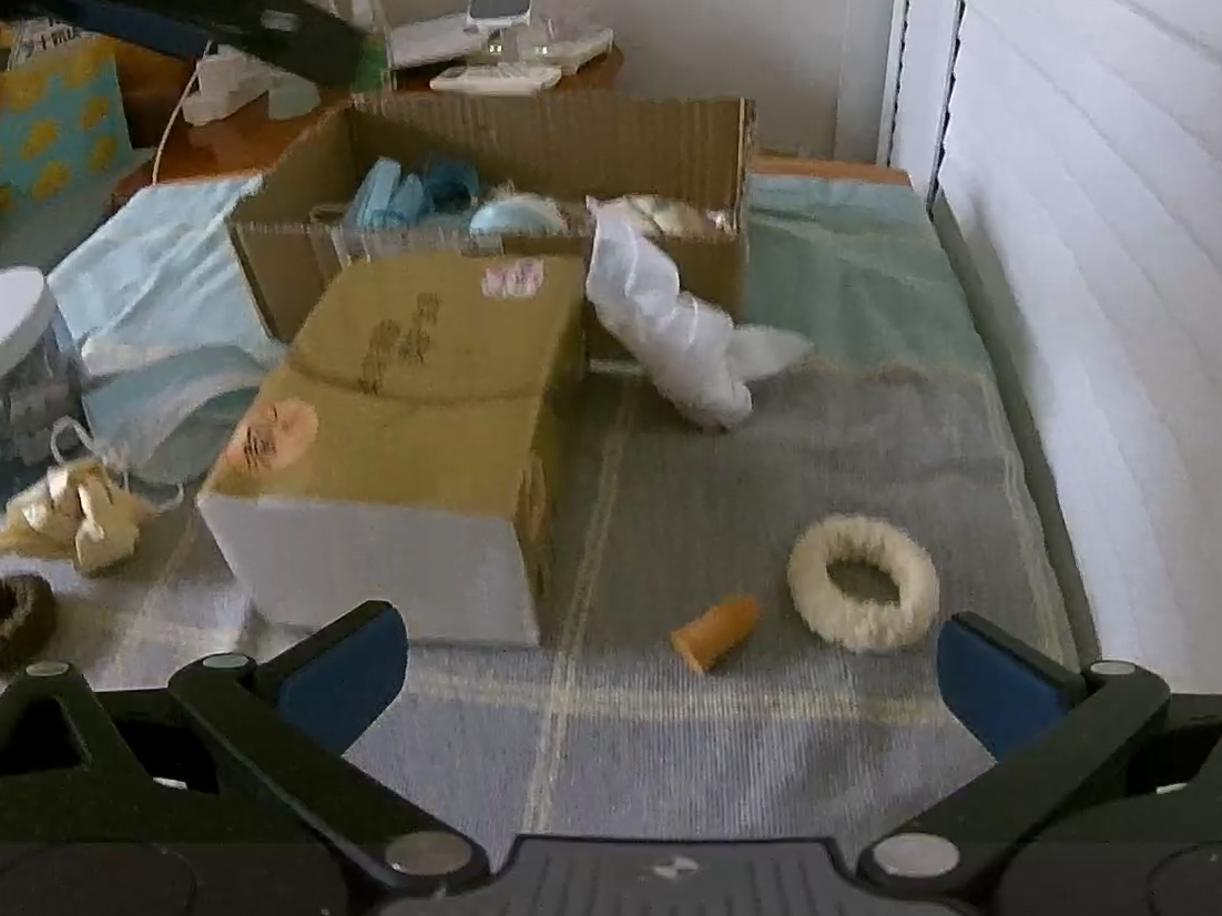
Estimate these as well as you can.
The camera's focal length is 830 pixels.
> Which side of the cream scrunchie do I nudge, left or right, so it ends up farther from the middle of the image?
Left
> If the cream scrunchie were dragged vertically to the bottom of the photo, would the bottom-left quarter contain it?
No
